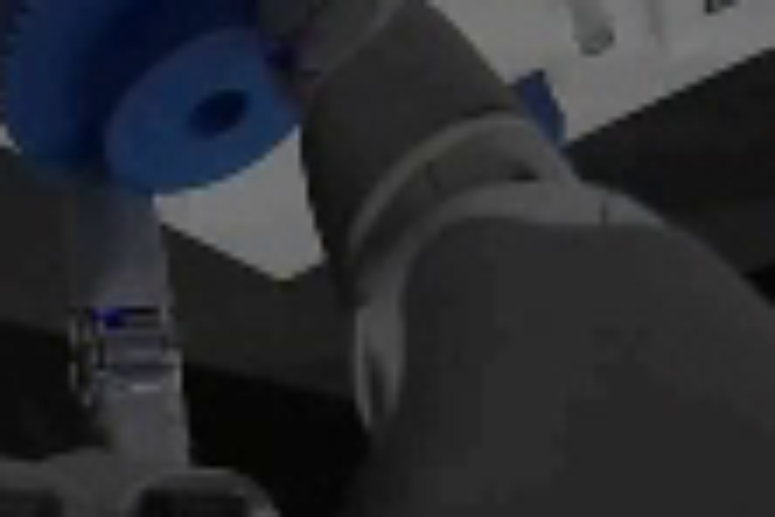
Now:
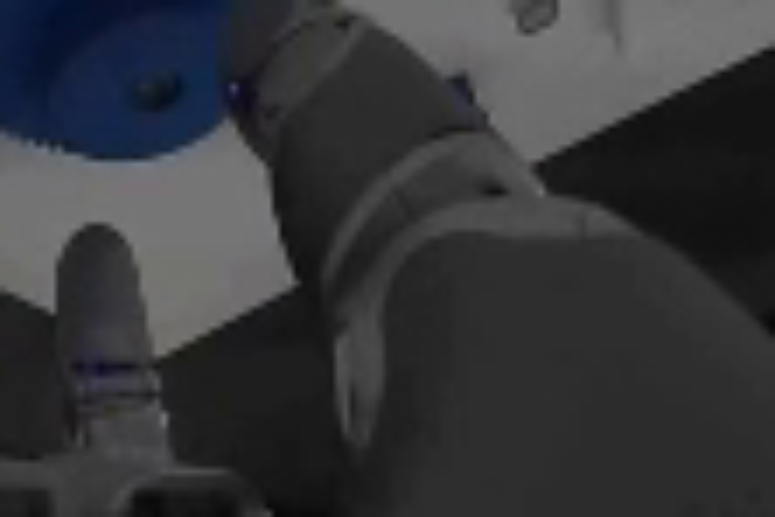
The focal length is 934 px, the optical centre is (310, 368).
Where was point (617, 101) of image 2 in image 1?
[659, 85]
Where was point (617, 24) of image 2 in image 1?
[661, 38]
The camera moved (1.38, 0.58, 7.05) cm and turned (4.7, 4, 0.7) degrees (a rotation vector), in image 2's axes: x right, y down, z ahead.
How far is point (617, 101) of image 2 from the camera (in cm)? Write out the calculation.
Same point in image 1: (659, 85)
Lens distortion: too large to triangulate
Depth by eye ≈ 26.2 cm
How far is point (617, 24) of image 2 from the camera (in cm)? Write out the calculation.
Same point in image 1: (661, 38)
Lens distortion: too large to triangulate
Depth by eye ≈ 21.0 cm
